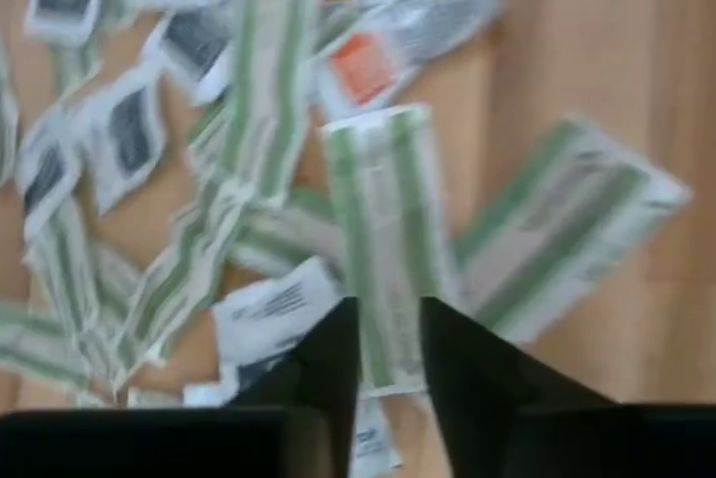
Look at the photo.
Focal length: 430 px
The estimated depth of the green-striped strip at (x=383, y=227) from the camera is 14 centimeters.
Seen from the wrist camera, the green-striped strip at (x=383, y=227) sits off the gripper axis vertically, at 1 centimeter up.
